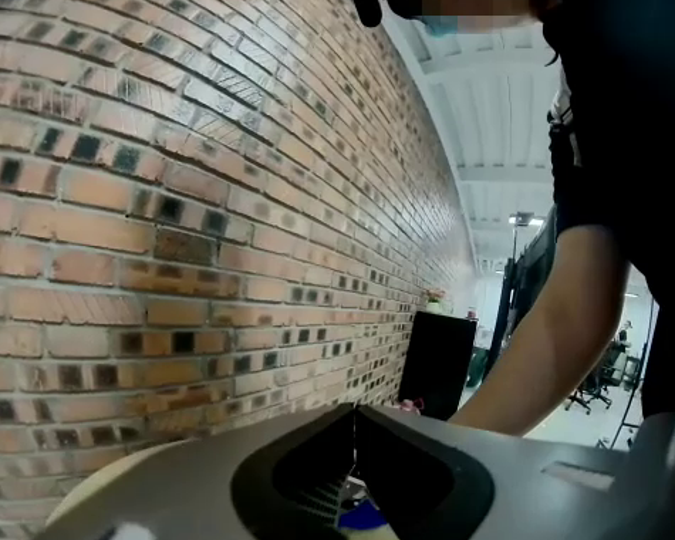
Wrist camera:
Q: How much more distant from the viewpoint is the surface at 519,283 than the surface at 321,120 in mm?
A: about 583 mm
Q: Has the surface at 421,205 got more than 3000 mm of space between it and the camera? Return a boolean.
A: false
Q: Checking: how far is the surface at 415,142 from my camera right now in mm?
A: about 1217 mm
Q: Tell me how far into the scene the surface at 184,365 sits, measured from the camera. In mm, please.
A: about 360 mm
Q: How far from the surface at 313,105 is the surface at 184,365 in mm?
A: about 751 mm
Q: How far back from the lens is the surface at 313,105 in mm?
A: about 578 mm
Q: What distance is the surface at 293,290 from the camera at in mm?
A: about 586 mm
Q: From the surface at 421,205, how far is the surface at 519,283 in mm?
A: about 874 mm
